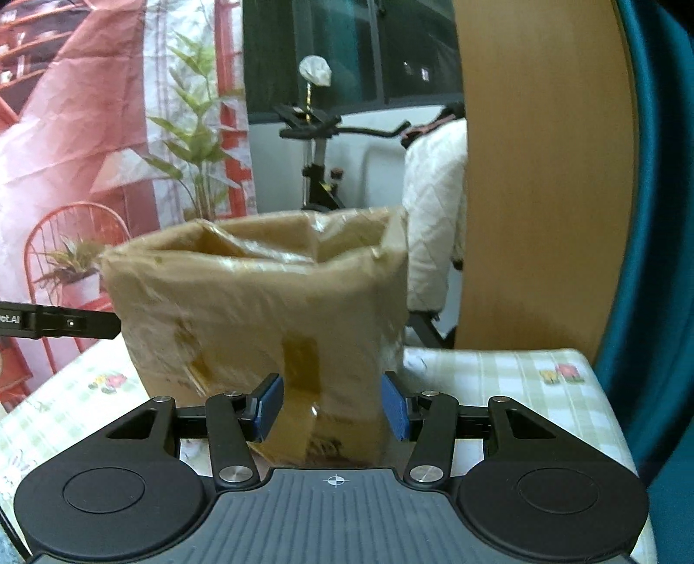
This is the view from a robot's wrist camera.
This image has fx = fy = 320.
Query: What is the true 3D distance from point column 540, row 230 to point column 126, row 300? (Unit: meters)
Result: Approx. 0.655 m
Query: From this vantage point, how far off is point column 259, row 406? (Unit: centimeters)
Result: Approx. 9.3 cm
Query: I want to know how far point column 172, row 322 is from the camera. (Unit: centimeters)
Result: Approx. 27.6 cm
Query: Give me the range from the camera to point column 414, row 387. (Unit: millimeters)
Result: Approx. 429 mm
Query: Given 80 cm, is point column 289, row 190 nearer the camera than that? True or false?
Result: False
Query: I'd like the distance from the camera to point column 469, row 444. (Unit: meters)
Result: Approx. 0.321 m
